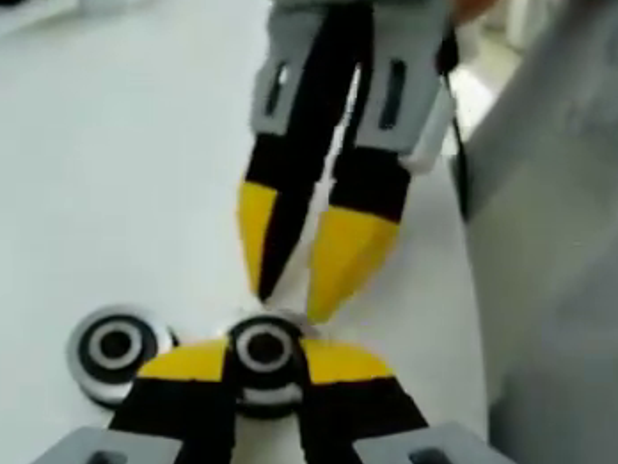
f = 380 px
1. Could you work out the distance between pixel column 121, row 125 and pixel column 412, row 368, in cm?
26.8 cm.
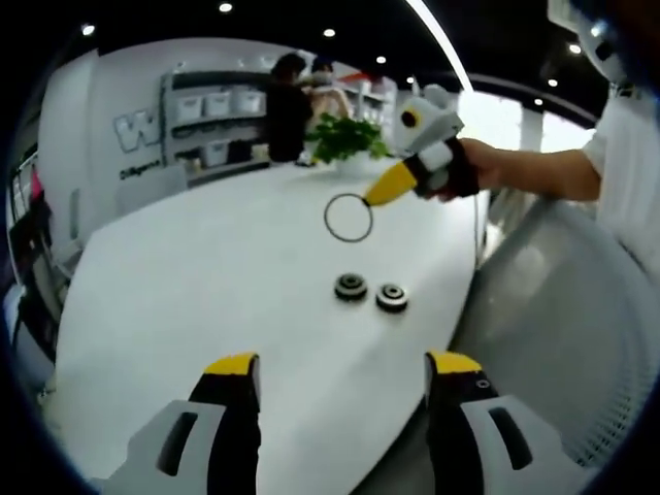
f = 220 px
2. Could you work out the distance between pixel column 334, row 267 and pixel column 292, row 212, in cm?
27.3 cm.
